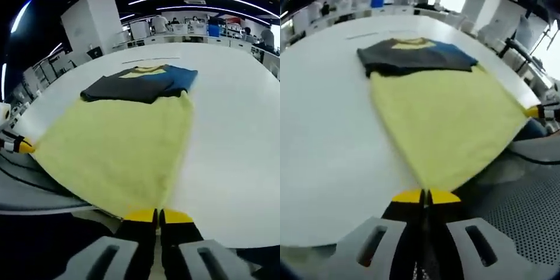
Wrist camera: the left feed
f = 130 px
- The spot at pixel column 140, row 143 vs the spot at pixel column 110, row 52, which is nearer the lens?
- The spot at pixel column 140, row 143
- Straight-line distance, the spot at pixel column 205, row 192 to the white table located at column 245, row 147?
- Around 91mm
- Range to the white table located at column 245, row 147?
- Around 128mm
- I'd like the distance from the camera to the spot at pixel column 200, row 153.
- Around 145mm
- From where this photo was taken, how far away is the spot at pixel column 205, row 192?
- Around 114mm
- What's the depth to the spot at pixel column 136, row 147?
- Around 169mm
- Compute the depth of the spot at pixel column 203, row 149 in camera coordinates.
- Around 148mm
